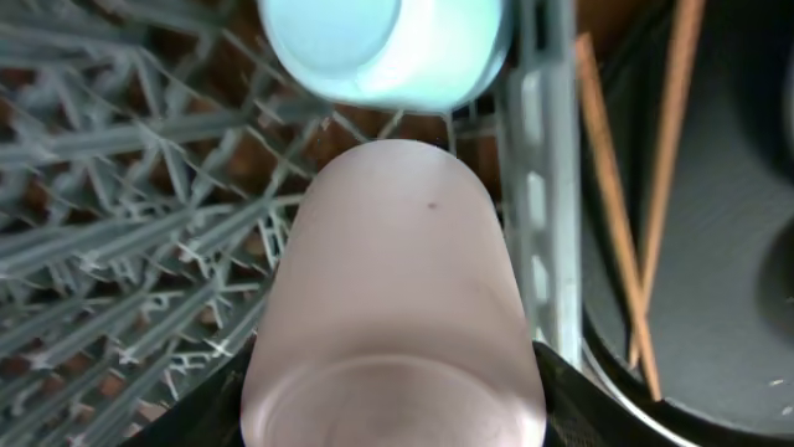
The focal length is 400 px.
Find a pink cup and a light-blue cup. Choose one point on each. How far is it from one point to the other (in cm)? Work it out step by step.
Pink cup: pixel (397, 273), depth ~ 8.3 cm
Light-blue cup: pixel (386, 45), depth ~ 11.3 cm
Difference in the image plane ~ 6.1 cm
Depth difference = 11.3 - 8.3 = 3.0 cm
Total distance = sqrt(difference in the image plane**2 + depth difference**2) = sqrt(6.1**2 + 3.0**2) = 6.8 cm
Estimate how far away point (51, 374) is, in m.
0.31
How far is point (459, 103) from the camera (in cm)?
17.3
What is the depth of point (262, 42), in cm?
22.6
